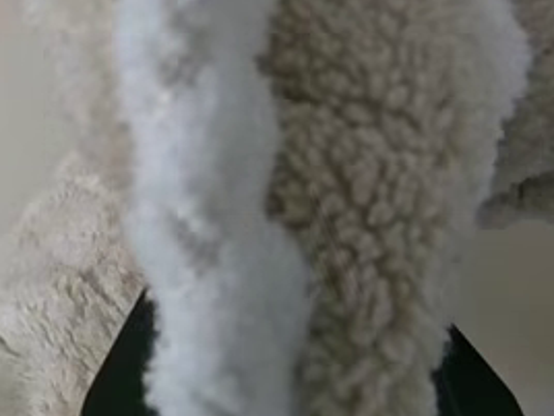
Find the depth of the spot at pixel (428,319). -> 6 centimeters, roughly.
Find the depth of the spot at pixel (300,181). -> 6 centimeters, roughly.
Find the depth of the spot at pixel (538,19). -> 9 centimeters, roughly.
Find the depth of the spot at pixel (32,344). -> 12 centimeters, roughly.
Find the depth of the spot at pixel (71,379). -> 11 centimeters, roughly.
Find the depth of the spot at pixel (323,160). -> 6 centimeters, roughly.
